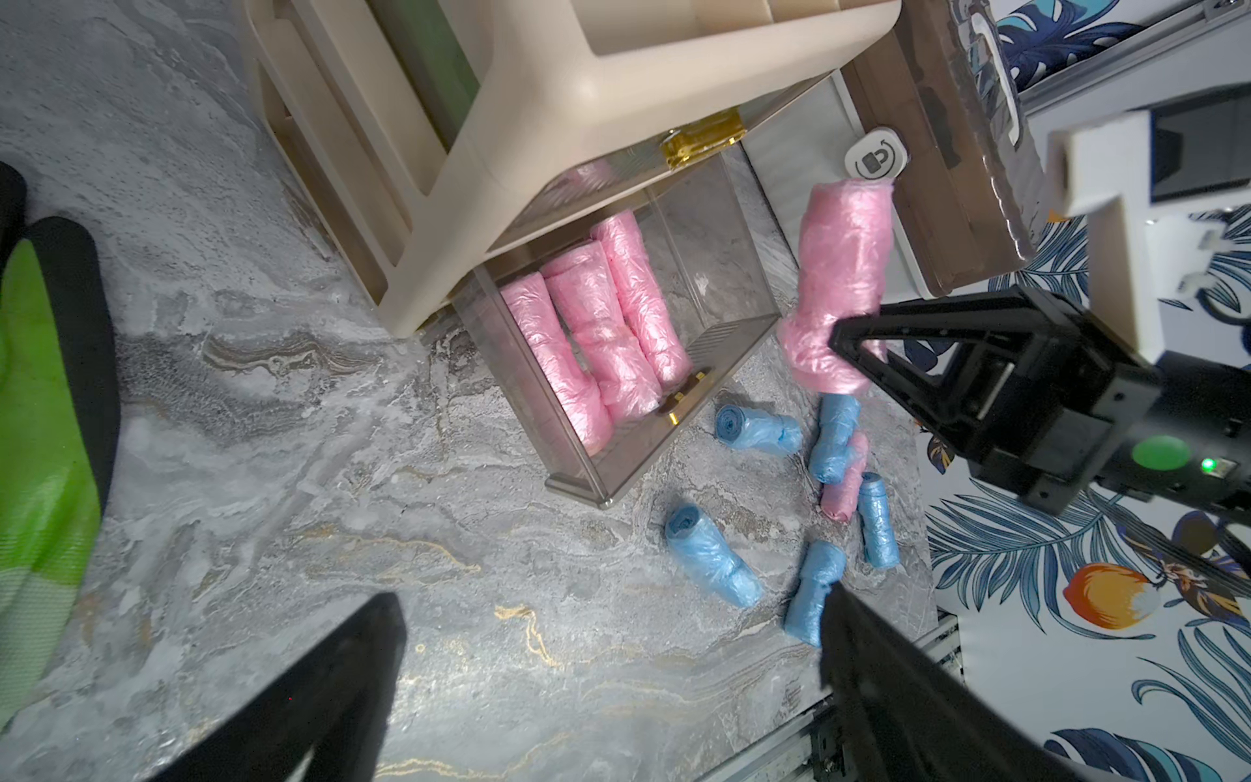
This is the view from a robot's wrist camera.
Tell me how wide the blue roll seen at (714, 565) is. (in cm) Roughly is fine.
Answer:
~4cm
Please estimate the real-world length of the blue roll seen at (714, 565), taking its longest visible dimension. (in cm) Roughly is fine.
Answer:
~10cm
How far does the pink roll seen at (528, 300) lie from the point of view of this shot? (in cm) Roughly is fine.
Answer:
~24cm
What is the distance between the camera and the blue roll seen at (714, 565)? (in cm) Roughly is fine.
Answer:
~38cm
Kindly provide the distance between the blue roll seen at (714, 565) and the pink roll seen at (528, 300). (in cm) Roughly is fine.
Answer:
~28cm
